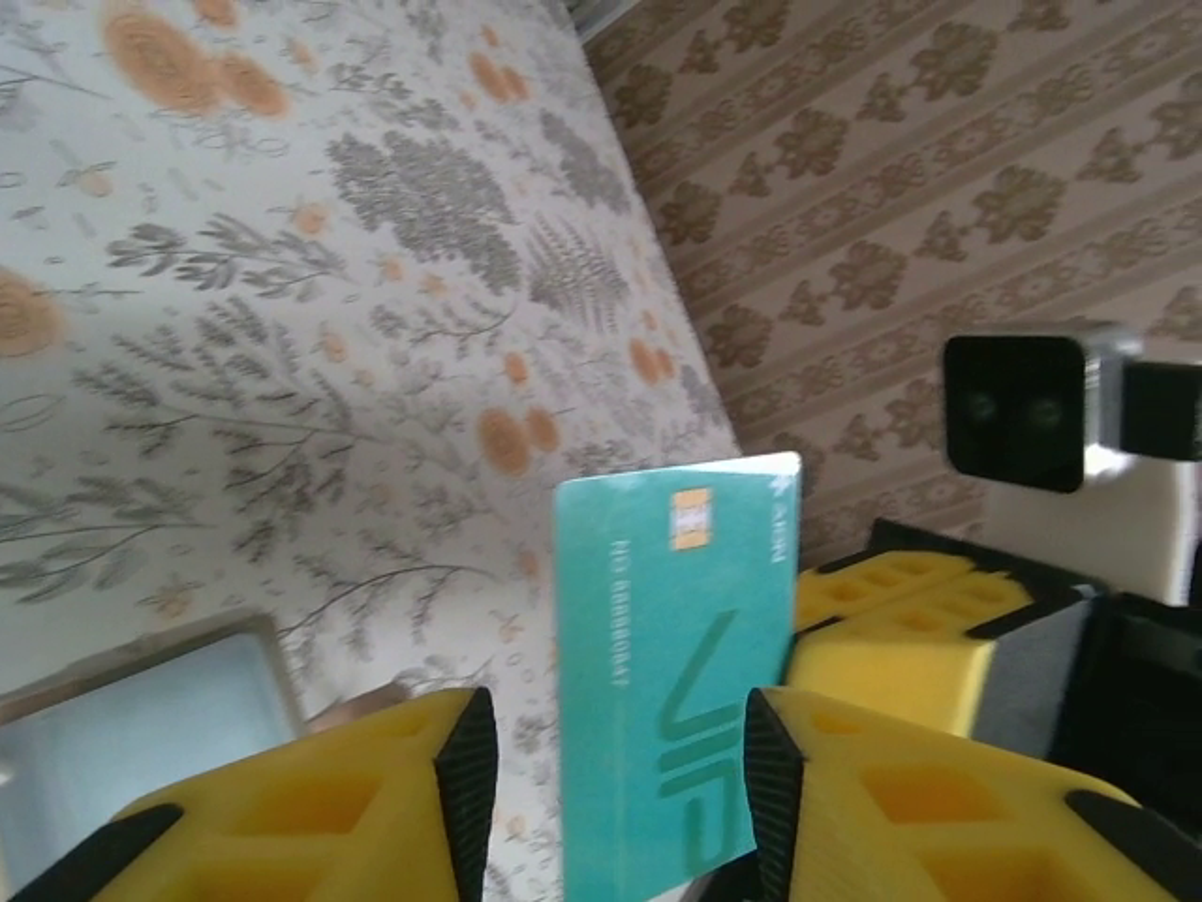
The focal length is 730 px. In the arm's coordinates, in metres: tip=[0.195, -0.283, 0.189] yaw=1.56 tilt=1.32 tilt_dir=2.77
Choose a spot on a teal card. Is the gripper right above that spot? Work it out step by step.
Teal card: pixel (678, 555)
Spot straight below the gripper: (26, 872)
Gap right in the picture ~ 0.023 m
Gap up in the picture ~ 0.036 m
Picture right, in the arm's axes = (cos(yaw), sin(yaw)) = (cos(1.56), sin(1.56)) = (0.011, 1.000)
Picture up, in the arm's axes = (-sin(yaw), cos(yaw)) = (-1.000, 0.011)
Move = gap right * picture right + gap up * picture up = 0.023 * (0.011, 1.000) + 0.036 * (-1.000, 0.011) = (-0.036, 0.023) m
Goal = tip + move = (0.195, -0.283) + (-0.036, 0.023) = (0.159, -0.260) m
Length of the move = sqrt((-0.036)**2 + 0.023**2) = 0.043 m
Lined up (within 0.02 m)? 0.043 >= 0.02, so no
